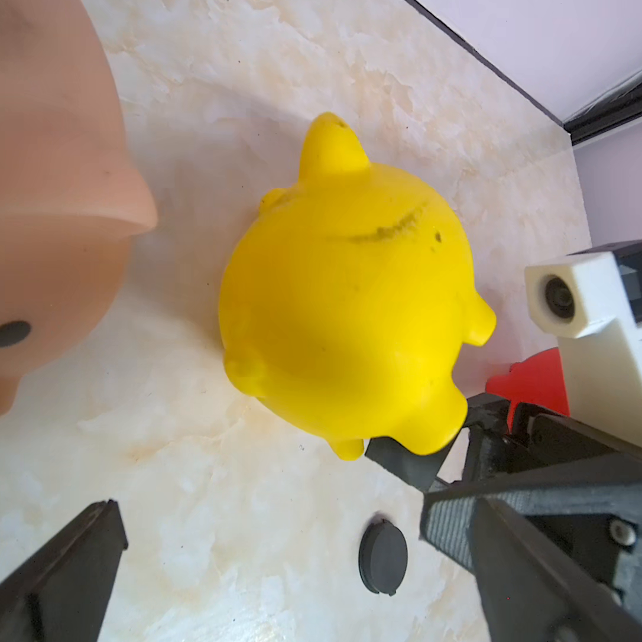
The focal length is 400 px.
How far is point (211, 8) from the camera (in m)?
0.228
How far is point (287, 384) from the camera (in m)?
0.135
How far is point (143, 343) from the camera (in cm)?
17.3
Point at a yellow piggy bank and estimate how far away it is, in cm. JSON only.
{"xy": [353, 309], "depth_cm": 12.5}
